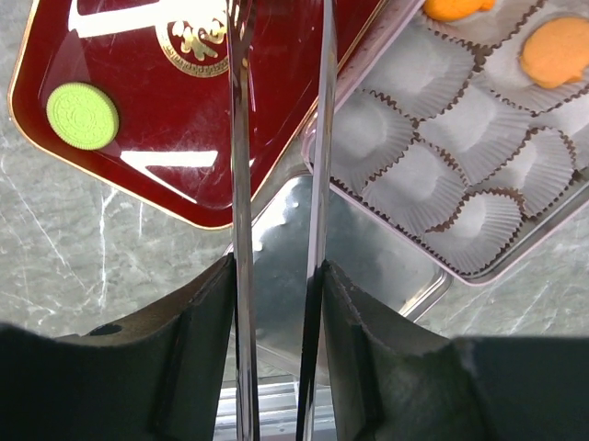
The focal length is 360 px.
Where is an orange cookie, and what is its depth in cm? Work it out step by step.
Pixel: (555, 54)
Opposite edges: (554, 19), (554, 87)
Span in pixels = 87 − 19 = 68 px
Real span ≈ 4.1 cm
Depth = focal length × real span / span in pixels = 360 × 4.1 / 68 = 21.7 cm
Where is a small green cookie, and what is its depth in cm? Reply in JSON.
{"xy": [83, 115], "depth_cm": 23.9}
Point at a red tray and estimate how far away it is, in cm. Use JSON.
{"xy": [120, 46], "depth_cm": 23.0}
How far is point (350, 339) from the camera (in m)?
0.077
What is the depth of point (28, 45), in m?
0.213
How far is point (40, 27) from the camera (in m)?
0.211
